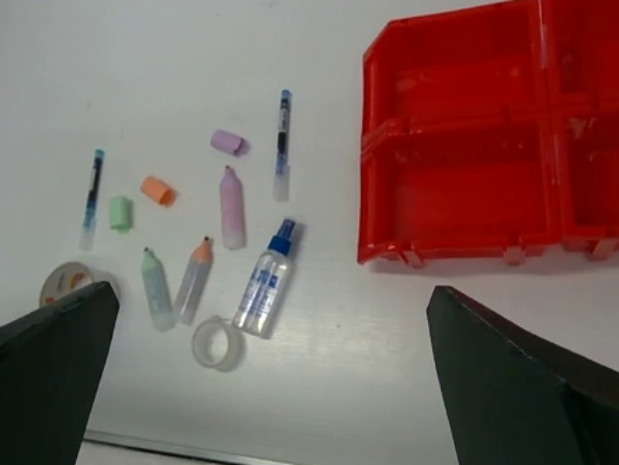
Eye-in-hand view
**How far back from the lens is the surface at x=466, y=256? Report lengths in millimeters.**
I'd say 537 mm.

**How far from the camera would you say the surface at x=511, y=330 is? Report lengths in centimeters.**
The surface at x=511, y=330 sits about 11.2 cm away.

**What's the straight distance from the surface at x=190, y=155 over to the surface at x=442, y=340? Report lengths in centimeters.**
~59.5 cm

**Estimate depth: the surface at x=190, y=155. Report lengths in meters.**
The camera is 0.690 m from the surface at x=190, y=155.

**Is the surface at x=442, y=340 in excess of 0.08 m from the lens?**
yes

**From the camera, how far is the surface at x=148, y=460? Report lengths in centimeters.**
It's about 58.7 cm away.

